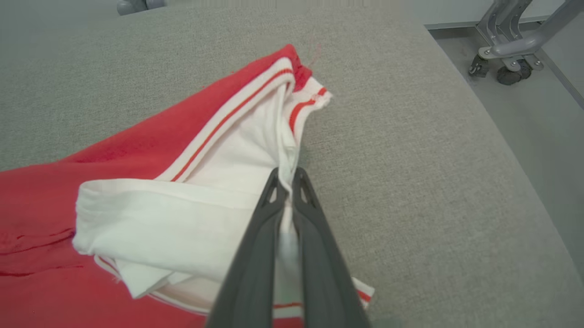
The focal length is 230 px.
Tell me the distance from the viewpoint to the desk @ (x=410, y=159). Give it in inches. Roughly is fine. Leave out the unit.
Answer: 7
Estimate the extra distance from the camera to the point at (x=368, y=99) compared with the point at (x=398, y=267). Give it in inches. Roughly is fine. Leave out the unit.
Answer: 2
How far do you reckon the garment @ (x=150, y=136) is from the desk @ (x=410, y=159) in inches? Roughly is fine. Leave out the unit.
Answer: 8
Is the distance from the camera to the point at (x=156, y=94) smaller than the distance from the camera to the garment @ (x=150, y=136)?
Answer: nope
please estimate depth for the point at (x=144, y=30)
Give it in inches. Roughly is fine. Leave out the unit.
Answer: 10
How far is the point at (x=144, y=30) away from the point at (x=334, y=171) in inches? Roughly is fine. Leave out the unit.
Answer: 11
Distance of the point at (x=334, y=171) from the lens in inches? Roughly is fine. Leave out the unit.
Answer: 7
